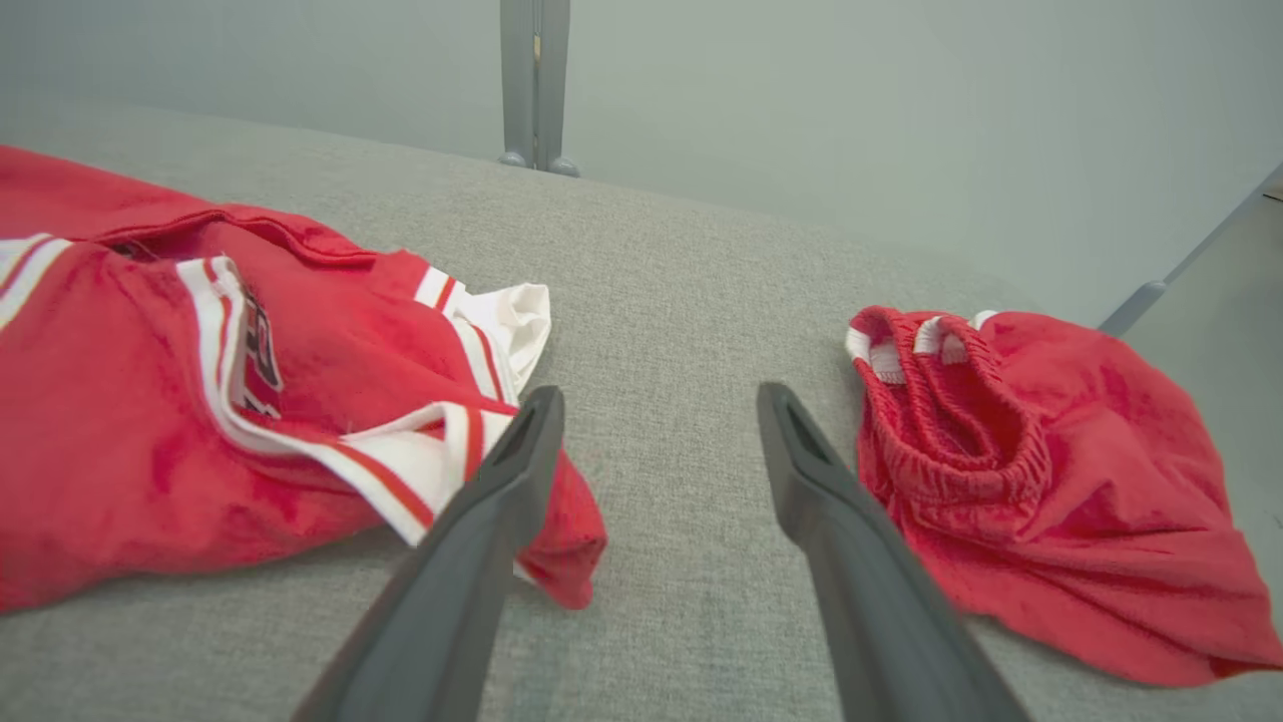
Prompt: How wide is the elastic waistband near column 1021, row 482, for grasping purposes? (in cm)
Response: My estimate is 5.1 cm.

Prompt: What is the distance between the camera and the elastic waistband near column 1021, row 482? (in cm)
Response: Close to 15.3 cm.

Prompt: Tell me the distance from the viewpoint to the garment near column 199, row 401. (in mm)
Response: I'd say 136 mm.

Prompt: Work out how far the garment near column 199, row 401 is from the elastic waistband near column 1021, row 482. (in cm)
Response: It comes to 24.8 cm.

